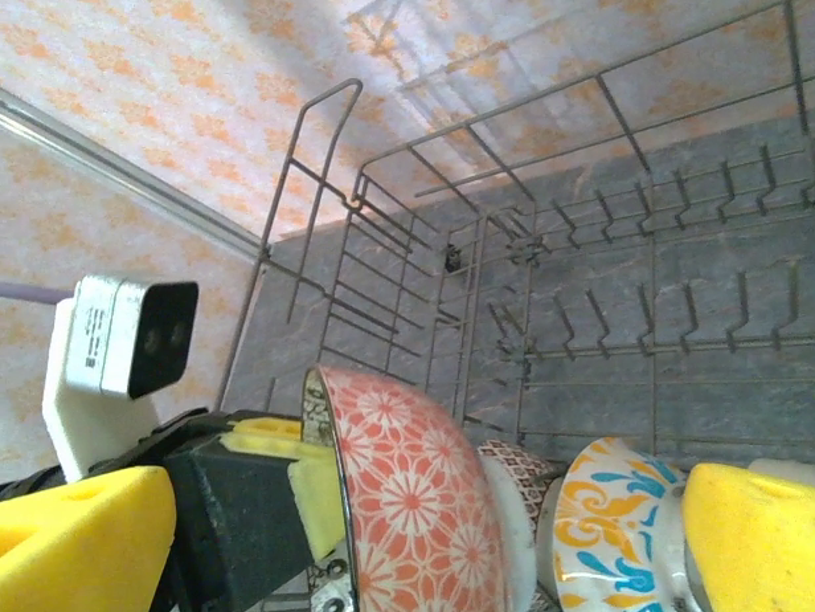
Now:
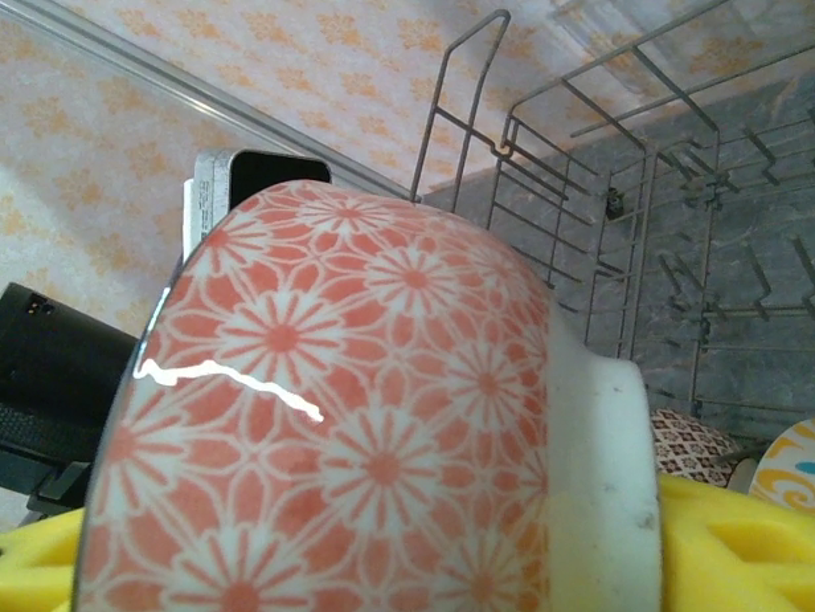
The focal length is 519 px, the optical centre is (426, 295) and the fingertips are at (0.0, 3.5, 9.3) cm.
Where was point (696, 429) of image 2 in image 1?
[519, 455]
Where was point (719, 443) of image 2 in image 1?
[536, 465]
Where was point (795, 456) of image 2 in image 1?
[591, 468]
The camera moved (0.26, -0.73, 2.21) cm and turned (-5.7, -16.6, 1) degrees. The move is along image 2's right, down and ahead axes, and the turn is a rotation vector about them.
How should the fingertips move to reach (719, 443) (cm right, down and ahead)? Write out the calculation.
Match in image 1: (536, 465)
Lens distortion: small
Corrected for the turn = (536, 465) rotated by (5.7, 16.6, -1) degrees = (706, 421)
Disparity in y = 421 - 443 = -22 px
Pixels from centre = 421 - 295 = 126 px
Depth = (focal length * move down - pixels from centre * move ahead) / disparity = (519 * (-0.73) - 126 * 2.21) / (-22) = (-378.87 - 278.46) / (-22) = -657.33 / (-22) = 29.9 cm
Right of the camera: about 17.1 cm
Down from the camera: about 8.6 cm
Offset = (right, down, depth) - fingertips = (17.1, 8.6, 29.9) - (0.0, 3.5, 9.3) = (17.1, 5.1, 20.6) cm
Between the fingers? no
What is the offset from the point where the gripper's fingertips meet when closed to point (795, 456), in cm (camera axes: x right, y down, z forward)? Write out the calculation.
Match in image 1: (591, 468)
Lens distortion: small
Corrected for the turn = (591, 468) rotated by (5.7, 16.6, -1) degrees = (774, 429)
Disparity in y = 429 - 456 = -27 px
Pixels from centre = 429 - 295 = 134 px
Depth = (focal length * move down - pixels from centre * move ahead) / disparity = (519 * (-0.73) - 134 * 2.21) / (-27) = (-378.87 - 296.14) / (-27) = -675.01 / (-27) = 25.0 cm
Right of the camera: about 18.1 cm
Down from the camera: about 7.9 cm
Offset = (right, down, depth) - fingertips = (18.1, 7.9, 25.0) - (0.0, 3.5, 9.3) = (18.1, 4.4, 15.7) cm
Between the fingers? no
